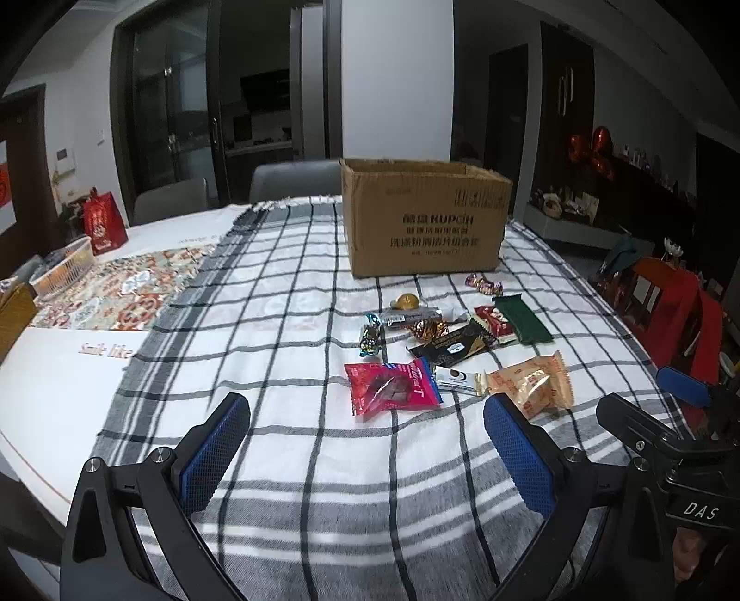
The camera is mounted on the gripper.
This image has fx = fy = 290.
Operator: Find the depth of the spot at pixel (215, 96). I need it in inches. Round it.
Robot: about 44 in
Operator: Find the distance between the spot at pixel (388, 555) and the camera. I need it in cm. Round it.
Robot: about 14 cm
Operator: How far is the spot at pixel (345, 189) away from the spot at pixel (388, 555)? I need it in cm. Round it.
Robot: about 42 cm
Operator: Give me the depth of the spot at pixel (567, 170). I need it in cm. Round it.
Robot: about 192 cm
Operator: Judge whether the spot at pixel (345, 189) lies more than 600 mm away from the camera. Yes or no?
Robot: no
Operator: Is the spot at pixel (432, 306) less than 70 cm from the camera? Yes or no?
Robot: yes
